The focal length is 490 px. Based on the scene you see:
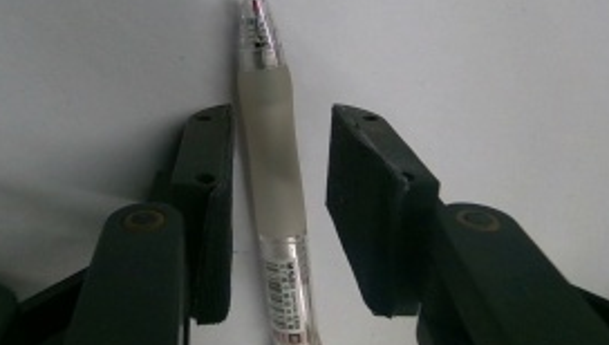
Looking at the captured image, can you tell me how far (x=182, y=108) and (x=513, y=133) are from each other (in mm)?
155

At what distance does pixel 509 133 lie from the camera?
0.205 m

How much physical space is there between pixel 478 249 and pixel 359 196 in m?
0.027

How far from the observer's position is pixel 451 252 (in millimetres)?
71

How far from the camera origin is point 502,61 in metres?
0.190

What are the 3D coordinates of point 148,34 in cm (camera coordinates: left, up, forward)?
(3.0, 2.7, 9.1)

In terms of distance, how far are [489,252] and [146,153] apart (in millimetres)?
64

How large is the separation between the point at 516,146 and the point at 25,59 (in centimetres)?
19.0

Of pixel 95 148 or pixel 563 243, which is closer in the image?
pixel 95 148

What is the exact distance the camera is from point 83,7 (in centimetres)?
8.1

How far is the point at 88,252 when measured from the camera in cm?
9.1

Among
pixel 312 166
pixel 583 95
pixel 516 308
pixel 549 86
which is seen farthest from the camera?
pixel 583 95

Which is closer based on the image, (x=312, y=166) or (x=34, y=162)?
(x=34, y=162)

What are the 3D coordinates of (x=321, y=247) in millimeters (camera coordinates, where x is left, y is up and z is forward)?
(-4, -21, 138)

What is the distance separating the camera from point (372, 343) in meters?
0.166

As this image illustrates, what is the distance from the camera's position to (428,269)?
0.081 m

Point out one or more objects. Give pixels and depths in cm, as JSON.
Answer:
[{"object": "pen", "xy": [274, 200], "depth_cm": 9.6}, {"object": "white desk", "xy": [1, 10], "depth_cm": 7.2}]

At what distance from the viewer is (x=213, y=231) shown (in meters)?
0.070
